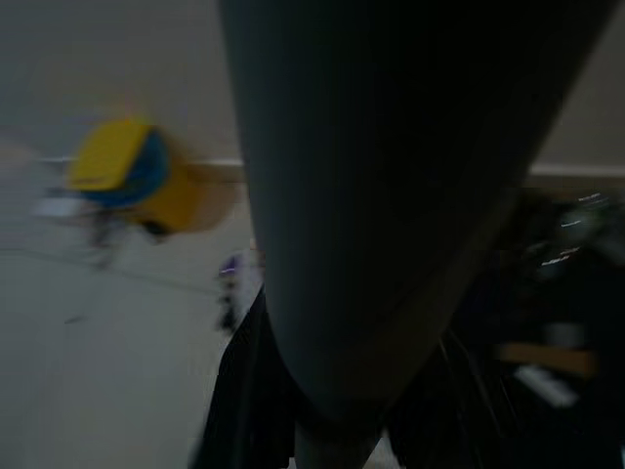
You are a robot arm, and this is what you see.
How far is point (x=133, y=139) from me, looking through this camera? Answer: 33.9 in
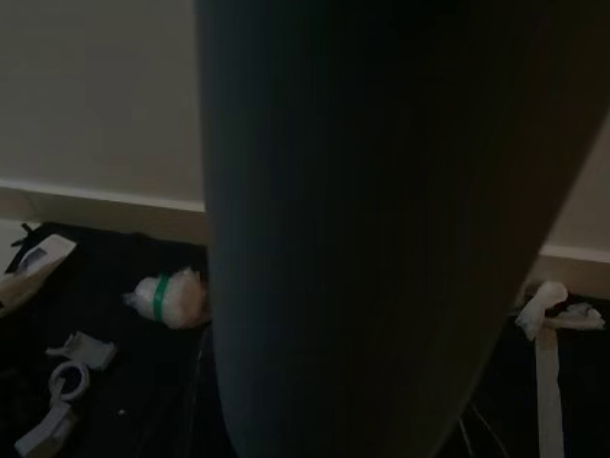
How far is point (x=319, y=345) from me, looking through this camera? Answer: 2.2 in
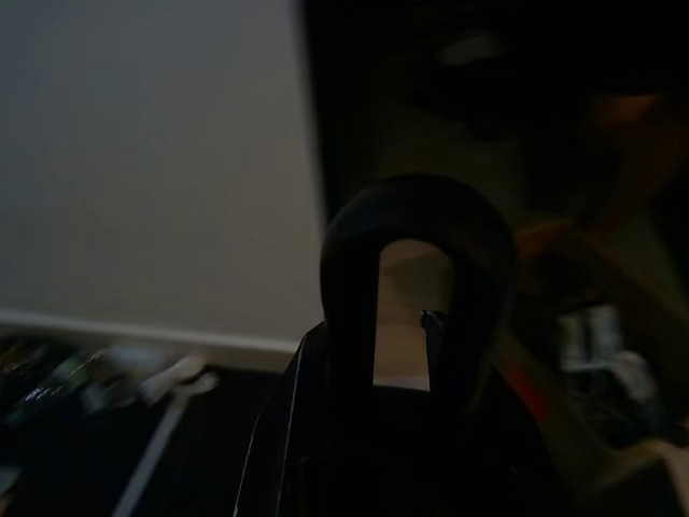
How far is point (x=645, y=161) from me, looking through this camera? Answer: 31.5 in
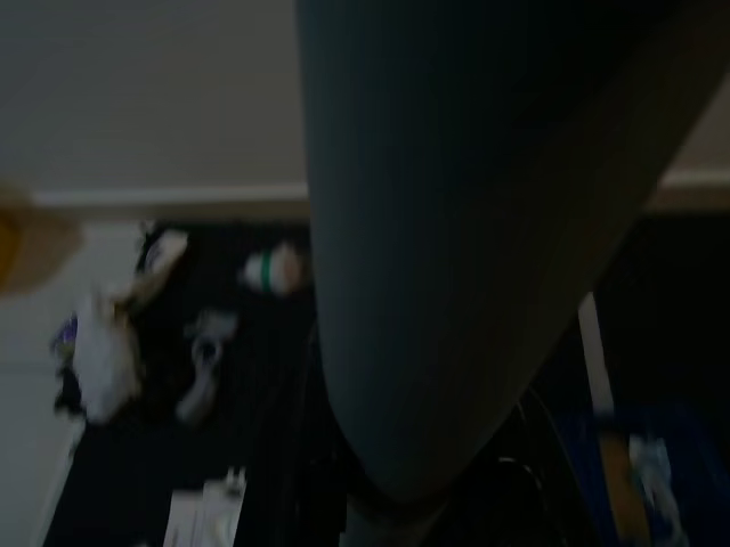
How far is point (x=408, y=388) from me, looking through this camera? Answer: 2.4 in
